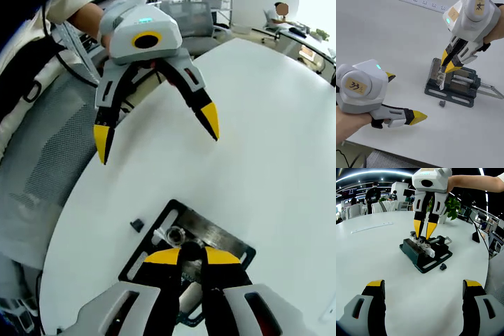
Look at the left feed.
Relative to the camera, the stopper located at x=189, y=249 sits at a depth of 11.5 centimeters.
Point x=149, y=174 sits 22.4 centimeters from the camera.
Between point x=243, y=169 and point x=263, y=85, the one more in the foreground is point x=243, y=169.
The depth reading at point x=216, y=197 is 19.1 centimeters.
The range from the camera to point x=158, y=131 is 25.0 centimeters.
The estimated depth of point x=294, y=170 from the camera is 17.6 centimeters.
